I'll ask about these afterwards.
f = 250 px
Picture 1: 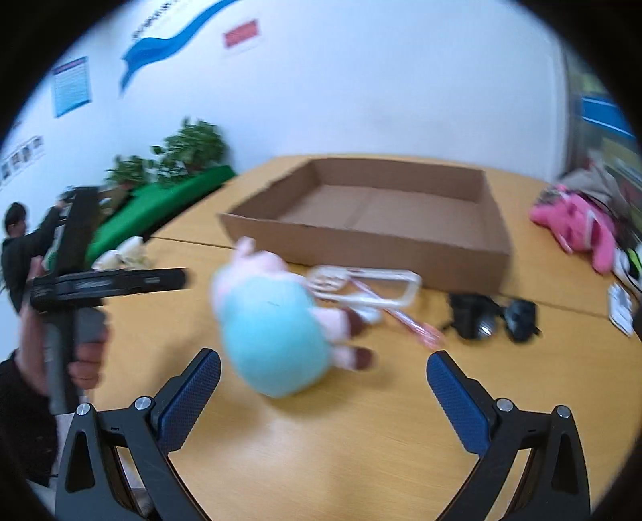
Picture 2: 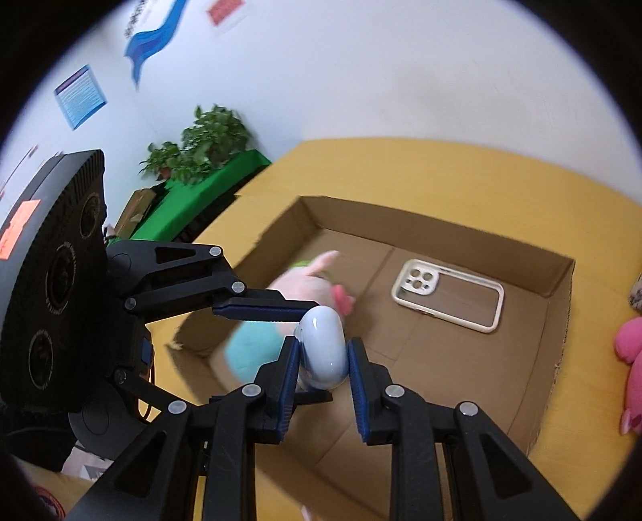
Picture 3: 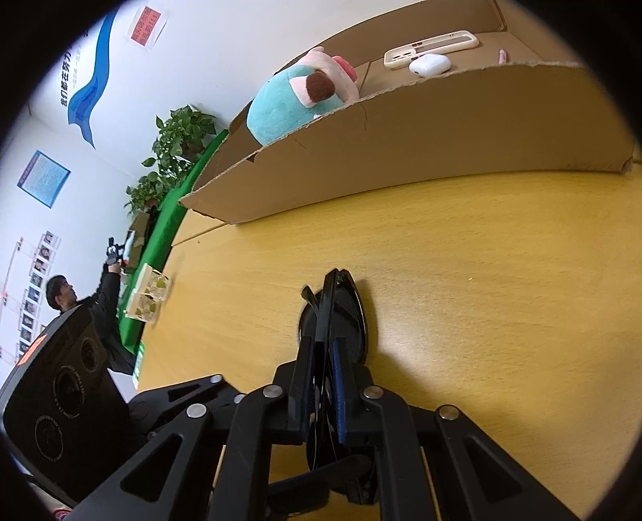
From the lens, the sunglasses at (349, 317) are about 142 mm away.
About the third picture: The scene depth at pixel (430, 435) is 63 mm.
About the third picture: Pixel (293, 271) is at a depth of 205 mm.
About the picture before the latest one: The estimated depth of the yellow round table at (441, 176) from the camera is 471 mm.
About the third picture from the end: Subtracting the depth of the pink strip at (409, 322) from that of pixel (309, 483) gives -111 mm.
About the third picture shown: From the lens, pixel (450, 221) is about 132 mm away.
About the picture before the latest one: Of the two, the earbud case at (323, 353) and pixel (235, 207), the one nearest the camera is the earbud case at (323, 353).
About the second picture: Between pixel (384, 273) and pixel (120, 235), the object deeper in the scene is pixel (120, 235).
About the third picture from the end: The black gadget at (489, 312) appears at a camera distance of 211 mm.
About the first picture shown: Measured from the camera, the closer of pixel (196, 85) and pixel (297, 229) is pixel (297, 229).
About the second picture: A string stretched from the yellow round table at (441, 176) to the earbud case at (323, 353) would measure 521 mm.
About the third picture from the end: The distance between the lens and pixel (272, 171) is 838 mm.
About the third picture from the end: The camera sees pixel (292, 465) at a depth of 155 mm.
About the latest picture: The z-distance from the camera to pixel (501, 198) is 114 mm.
